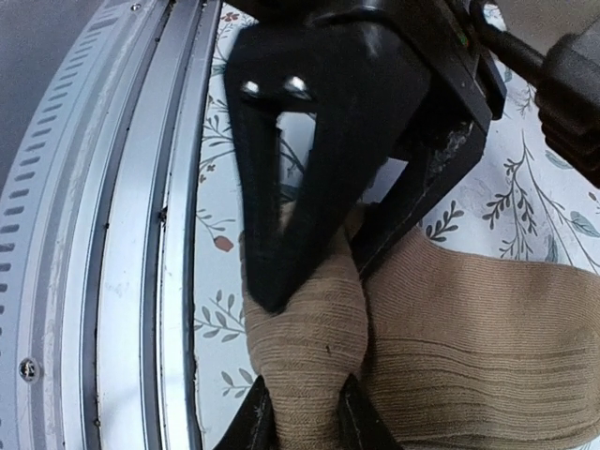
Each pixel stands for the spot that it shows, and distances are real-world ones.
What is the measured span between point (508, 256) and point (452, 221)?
0.109 feet

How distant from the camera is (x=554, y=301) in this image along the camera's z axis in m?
0.111

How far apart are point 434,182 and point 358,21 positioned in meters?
0.052

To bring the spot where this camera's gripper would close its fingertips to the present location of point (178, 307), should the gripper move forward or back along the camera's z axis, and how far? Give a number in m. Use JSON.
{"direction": "forward", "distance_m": 0.021}

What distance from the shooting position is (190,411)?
0.098m

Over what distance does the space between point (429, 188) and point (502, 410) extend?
0.310 ft

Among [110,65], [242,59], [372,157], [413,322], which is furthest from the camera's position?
[110,65]

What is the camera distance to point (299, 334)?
83mm

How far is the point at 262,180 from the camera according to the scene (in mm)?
95

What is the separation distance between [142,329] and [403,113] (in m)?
0.116

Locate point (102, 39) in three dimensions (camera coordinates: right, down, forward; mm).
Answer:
(-159, -146, 192)

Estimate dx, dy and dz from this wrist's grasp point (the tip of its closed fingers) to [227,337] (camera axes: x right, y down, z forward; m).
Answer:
(-0.029, -0.010, 0.017)

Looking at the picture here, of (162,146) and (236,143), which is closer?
(236,143)

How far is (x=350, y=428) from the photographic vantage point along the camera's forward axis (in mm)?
67

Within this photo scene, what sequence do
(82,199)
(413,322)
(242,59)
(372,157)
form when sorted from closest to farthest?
(372,157) → (242,59) → (413,322) → (82,199)

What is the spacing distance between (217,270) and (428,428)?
0.327 feet

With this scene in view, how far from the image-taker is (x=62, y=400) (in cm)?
9.2

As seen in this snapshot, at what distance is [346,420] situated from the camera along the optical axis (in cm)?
7.0

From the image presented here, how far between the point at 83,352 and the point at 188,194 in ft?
0.274

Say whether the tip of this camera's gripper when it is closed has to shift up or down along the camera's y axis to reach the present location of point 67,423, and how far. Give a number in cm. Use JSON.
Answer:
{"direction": "down", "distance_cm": 3.0}

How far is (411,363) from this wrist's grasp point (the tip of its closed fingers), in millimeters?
39

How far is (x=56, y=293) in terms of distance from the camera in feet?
0.364

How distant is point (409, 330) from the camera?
10.7 centimetres

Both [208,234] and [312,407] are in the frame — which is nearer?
[312,407]

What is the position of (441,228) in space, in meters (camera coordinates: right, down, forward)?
(0.062, 0.002, 0.133)

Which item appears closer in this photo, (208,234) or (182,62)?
(208,234)

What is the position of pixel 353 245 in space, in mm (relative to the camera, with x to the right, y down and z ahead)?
(17, 7, 103)
